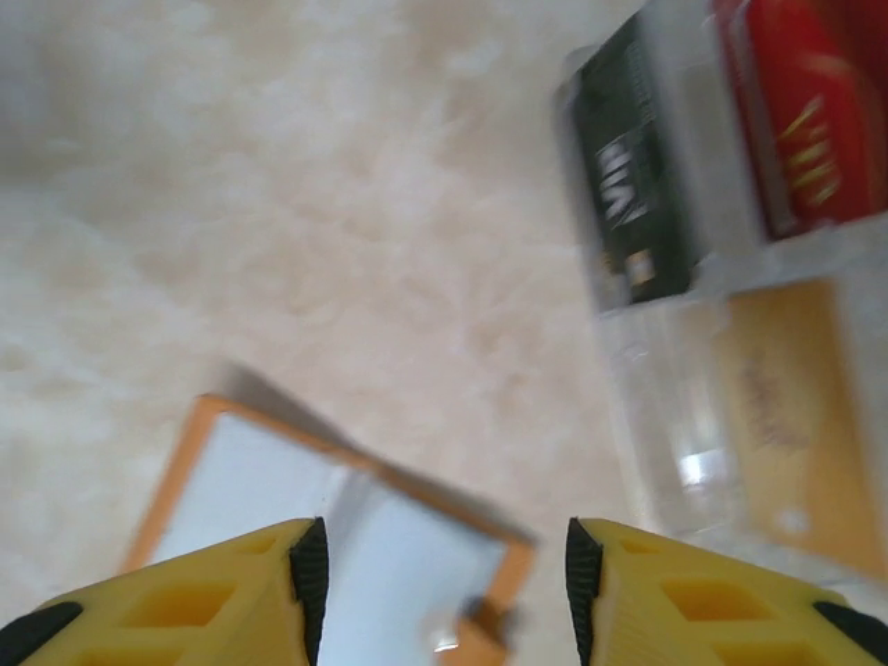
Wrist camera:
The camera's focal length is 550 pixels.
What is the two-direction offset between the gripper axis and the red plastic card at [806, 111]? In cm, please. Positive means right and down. [11, -6]
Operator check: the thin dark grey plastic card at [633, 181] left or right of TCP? right
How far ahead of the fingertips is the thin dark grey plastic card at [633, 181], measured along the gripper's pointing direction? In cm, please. 13
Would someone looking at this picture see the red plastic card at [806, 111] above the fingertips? yes
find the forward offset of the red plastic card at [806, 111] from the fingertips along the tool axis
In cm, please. 10
